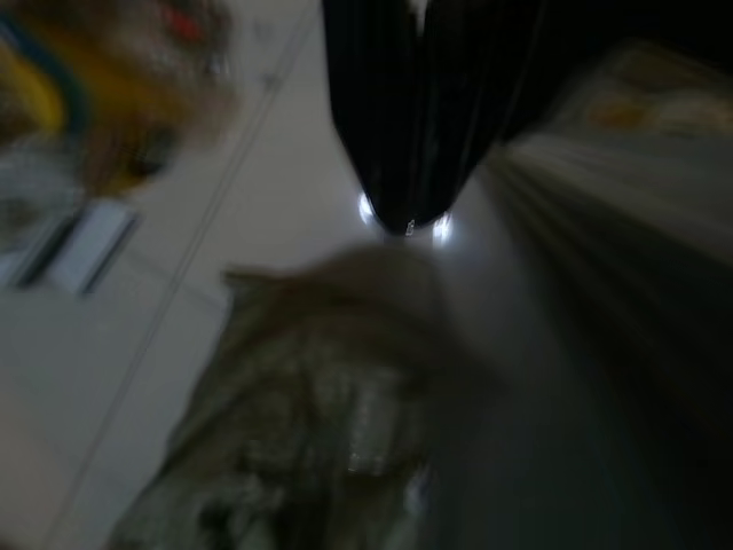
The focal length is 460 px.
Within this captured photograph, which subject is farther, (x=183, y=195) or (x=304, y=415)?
(x=183, y=195)

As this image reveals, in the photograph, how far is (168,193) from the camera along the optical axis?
31.04 inches

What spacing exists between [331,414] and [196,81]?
60.0cm

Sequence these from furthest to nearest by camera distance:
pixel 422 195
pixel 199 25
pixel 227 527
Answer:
pixel 199 25 → pixel 227 527 → pixel 422 195

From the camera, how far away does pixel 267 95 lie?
0.759 metres

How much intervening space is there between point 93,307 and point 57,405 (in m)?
0.250

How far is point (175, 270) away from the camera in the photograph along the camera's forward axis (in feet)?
2.708

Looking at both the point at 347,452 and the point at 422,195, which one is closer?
the point at 422,195

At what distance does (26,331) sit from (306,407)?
2.480ft

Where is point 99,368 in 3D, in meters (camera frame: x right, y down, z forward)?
(-0.543, 0.173, 0.892)

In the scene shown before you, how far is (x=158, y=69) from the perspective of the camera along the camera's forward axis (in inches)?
26.00

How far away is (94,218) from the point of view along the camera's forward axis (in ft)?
2.666

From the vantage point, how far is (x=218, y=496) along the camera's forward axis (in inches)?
16.07

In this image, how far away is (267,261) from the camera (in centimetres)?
80.8

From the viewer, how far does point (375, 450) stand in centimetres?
45.5

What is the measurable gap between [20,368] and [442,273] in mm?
882

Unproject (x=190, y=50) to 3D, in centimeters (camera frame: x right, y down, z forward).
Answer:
(-28.6, -37.3, 71.3)

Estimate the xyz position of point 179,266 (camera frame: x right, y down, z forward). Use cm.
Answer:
(-34.9, -2.9, 82.2)

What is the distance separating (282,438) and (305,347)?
102 mm

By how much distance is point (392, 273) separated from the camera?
80.0 cm

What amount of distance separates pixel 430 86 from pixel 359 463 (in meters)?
0.436

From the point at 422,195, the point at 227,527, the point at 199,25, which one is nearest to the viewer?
the point at 422,195

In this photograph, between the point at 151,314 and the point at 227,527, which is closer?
the point at 227,527
